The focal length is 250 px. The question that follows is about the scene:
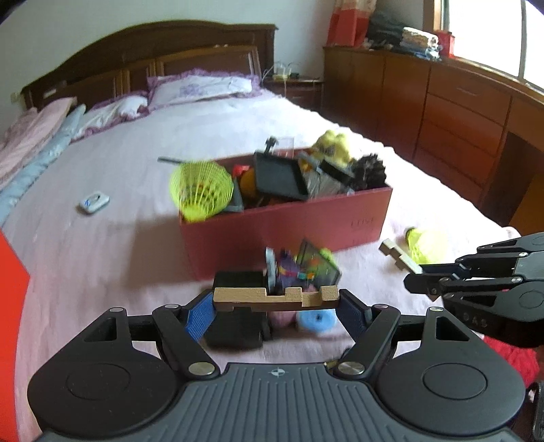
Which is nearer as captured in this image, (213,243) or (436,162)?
(213,243)

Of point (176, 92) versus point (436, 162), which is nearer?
point (436, 162)

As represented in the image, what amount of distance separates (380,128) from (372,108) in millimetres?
159

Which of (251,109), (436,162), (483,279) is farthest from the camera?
(436,162)

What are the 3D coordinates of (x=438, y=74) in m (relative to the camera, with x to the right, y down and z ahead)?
(0.852, -0.846, 0.956)

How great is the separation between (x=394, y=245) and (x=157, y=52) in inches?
77.91

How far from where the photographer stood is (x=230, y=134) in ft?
2.574

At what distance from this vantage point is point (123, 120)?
44.45 inches

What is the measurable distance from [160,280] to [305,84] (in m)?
1.758

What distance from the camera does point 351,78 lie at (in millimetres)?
1605

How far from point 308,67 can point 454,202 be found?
6.356ft

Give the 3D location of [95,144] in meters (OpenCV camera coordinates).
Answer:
(-0.839, -0.410, 0.890)

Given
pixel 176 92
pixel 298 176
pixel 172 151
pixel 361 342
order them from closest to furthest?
pixel 361 342, pixel 298 176, pixel 172 151, pixel 176 92

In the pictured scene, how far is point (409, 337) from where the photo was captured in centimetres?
8.4

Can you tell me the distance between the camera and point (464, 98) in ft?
2.863

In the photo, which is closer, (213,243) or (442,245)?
(213,243)

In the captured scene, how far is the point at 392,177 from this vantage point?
0.535 meters

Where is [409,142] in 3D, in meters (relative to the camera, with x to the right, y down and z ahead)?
(0.796, -0.554, 1.323)

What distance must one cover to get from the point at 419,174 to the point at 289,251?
44.6 cm

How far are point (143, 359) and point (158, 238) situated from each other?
1.161 feet

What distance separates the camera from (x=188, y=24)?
1.282 m

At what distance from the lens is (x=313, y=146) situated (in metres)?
0.412

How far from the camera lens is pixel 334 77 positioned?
5.813 feet
